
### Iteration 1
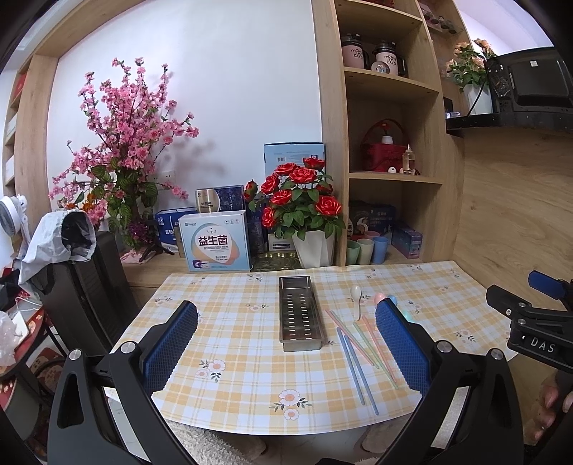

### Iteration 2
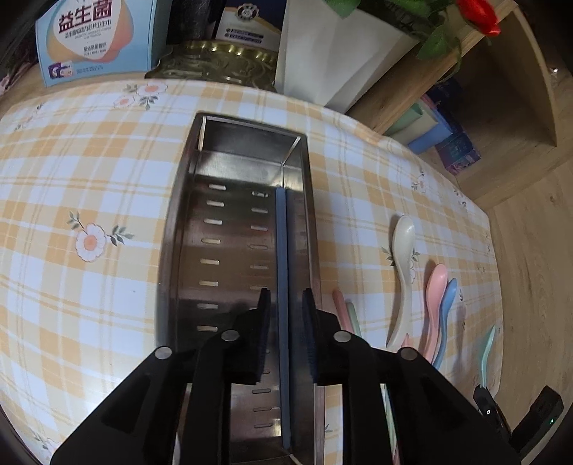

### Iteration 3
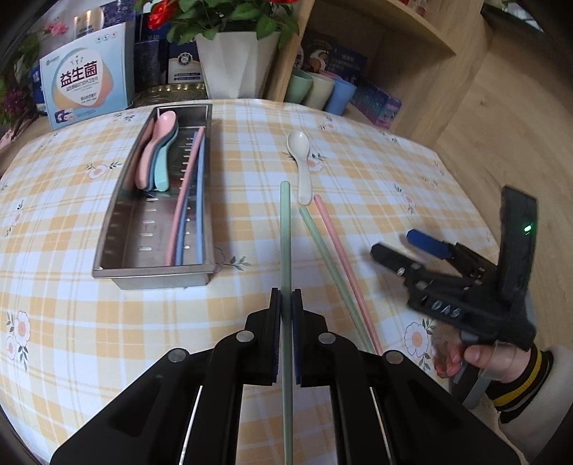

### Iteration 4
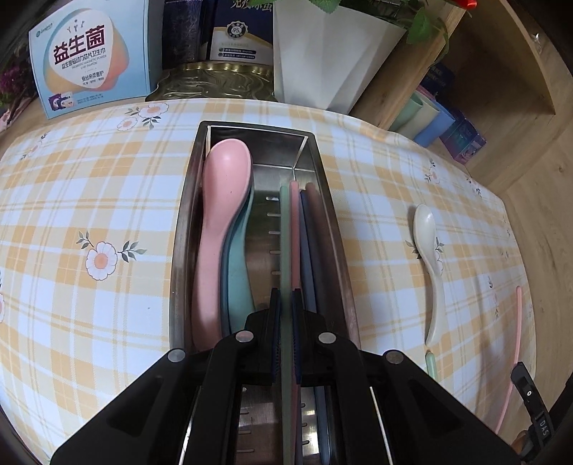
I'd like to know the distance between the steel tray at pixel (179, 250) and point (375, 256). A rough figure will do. 16 cm
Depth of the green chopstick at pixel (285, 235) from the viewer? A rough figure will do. 15 cm
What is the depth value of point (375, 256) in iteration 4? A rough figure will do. 18 cm
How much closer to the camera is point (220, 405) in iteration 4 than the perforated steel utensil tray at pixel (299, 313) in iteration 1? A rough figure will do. 53 cm
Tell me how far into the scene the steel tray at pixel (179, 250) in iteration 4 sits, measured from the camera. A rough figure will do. 10 cm
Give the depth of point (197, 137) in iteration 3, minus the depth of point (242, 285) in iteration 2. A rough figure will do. 11 cm
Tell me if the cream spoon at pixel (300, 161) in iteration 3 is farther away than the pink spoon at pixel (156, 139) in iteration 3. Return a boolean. true
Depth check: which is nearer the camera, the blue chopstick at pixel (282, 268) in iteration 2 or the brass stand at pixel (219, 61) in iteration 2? the blue chopstick
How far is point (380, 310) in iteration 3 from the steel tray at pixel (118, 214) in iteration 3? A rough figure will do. 27 cm
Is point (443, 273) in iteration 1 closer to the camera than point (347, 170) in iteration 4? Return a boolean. false
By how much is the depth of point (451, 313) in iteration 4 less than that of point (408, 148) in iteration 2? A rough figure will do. 22 cm
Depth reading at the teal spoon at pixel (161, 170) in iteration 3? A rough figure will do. 21 cm
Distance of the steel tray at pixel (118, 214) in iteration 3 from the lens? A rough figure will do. 16 cm
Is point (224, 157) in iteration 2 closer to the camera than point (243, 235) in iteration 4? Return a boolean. false
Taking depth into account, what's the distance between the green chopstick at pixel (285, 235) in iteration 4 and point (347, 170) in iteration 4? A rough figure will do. 12 cm
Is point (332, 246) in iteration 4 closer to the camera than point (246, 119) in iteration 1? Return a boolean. true
